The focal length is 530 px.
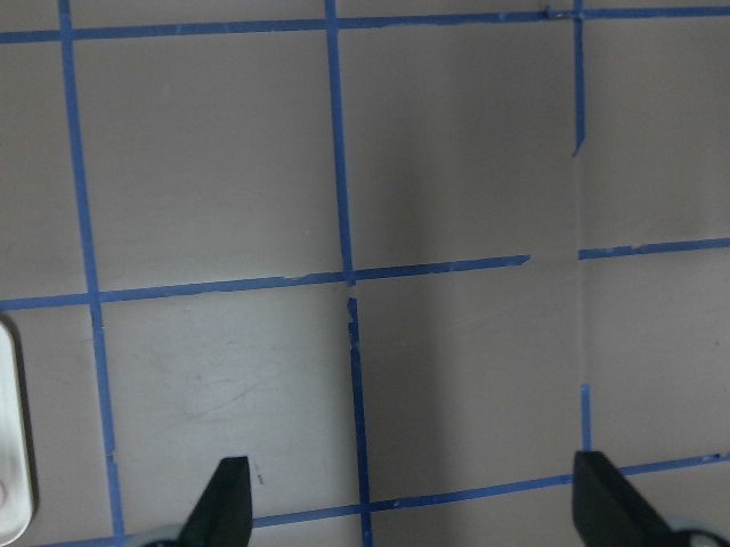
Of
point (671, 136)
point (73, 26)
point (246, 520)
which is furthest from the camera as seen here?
point (671, 136)

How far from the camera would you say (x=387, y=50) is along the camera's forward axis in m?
0.509

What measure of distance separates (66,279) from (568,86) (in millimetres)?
522

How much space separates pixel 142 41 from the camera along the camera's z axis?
484mm

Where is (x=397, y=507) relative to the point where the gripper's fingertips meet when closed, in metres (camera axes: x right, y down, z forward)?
(0.018, 0.183, 0.387)

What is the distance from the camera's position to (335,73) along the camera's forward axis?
50.5 cm

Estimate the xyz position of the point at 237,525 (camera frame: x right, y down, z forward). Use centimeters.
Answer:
(-3.3, 6.2, 13.2)

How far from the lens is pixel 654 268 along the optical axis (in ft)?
1.828

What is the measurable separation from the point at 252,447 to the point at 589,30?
535mm

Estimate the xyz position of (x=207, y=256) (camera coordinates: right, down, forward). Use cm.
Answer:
(-15.4, -1.8, 50.6)

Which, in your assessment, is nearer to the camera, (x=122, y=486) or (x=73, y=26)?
(x=73, y=26)

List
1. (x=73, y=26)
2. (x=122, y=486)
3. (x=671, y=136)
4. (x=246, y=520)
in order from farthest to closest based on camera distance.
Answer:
(x=671, y=136), (x=122, y=486), (x=73, y=26), (x=246, y=520)

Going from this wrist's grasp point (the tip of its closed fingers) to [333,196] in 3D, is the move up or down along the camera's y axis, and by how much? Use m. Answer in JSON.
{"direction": "up", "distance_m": 0.135}

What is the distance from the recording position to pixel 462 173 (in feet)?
1.727

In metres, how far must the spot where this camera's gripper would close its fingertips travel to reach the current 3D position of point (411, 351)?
0.377

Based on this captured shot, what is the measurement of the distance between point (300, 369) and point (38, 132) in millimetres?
327

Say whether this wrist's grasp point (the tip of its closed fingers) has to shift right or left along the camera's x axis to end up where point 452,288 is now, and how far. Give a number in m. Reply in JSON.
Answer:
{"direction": "right", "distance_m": 0.072}

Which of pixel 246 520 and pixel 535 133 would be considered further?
pixel 535 133

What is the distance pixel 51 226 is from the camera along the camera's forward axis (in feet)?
1.602

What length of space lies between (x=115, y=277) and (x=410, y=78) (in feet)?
1.113

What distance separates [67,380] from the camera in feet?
1.642

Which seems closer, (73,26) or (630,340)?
(73,26)

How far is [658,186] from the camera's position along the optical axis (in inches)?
21.66

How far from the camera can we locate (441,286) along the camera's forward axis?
1.750 feet

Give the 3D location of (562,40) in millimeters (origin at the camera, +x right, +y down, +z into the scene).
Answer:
(194, -235, 526)

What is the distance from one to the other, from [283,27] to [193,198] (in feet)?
0.596

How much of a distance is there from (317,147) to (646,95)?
34.0 cm
